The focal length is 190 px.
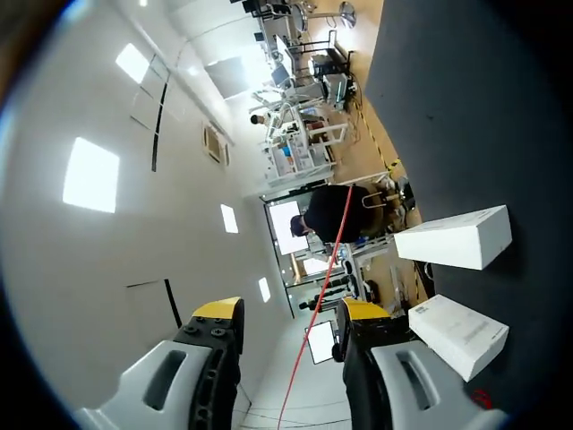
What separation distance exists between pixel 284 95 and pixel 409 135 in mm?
2659

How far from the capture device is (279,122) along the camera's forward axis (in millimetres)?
2406

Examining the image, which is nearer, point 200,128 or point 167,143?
point 167,143

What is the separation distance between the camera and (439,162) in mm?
302

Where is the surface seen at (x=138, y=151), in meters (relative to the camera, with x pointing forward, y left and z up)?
(1.508, 1.732, 0.763)

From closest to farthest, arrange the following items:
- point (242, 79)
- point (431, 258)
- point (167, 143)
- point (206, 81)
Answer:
1. point (431, 258)
2. point (167, 143)
3. point (206, 81)
4. point (242, 79)

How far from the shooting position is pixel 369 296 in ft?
11.617

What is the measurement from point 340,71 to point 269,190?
3.629 m

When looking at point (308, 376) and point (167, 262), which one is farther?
point (308, 376)

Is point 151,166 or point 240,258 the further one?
point 240,258

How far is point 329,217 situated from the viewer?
4.765 feet

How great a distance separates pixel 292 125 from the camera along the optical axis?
196.54 inches

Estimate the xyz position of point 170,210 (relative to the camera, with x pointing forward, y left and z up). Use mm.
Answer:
(2007, 1505, 104)

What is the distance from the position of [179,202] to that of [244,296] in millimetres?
2256

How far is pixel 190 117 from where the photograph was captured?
9.314ft

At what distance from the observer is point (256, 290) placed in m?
4.159

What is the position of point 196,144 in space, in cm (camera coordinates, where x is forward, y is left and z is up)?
(299.0, 175.8, 138.2)

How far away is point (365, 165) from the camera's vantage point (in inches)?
101.55

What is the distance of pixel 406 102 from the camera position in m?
0.326

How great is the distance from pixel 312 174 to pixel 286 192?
3.948 feet

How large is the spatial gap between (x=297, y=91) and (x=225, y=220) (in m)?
2.711

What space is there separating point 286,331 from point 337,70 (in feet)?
19.915

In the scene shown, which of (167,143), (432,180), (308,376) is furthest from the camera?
(308,376)
